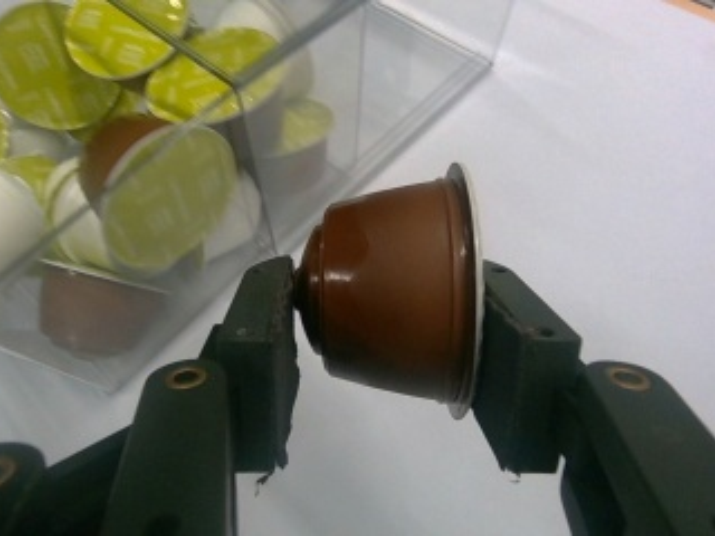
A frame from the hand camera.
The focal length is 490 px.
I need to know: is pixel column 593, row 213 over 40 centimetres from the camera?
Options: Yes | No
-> No
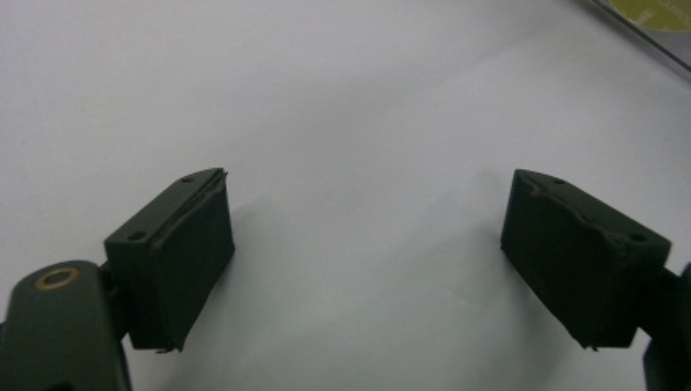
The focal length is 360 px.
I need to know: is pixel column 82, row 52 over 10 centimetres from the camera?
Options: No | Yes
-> Yes
